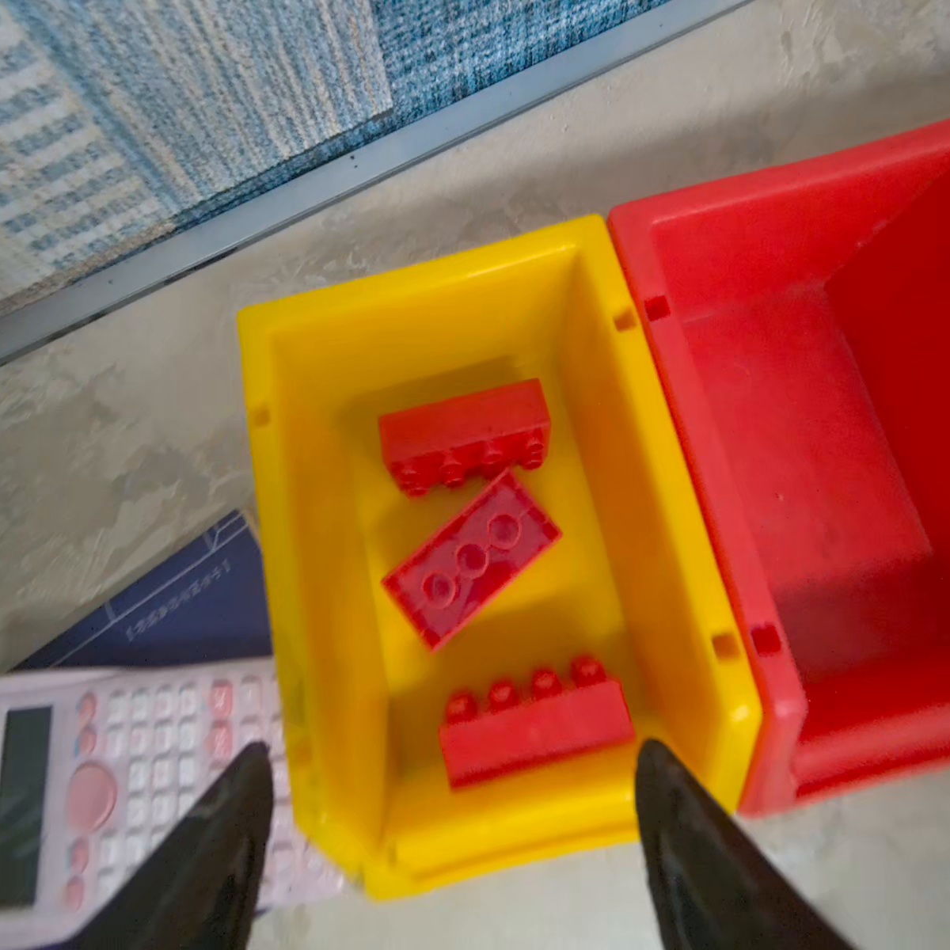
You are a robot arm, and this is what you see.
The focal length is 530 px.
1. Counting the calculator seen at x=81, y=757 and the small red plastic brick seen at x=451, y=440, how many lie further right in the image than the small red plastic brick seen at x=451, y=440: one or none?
none
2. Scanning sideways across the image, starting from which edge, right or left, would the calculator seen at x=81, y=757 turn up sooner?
left
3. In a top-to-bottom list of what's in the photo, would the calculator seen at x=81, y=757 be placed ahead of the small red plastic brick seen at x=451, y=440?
no
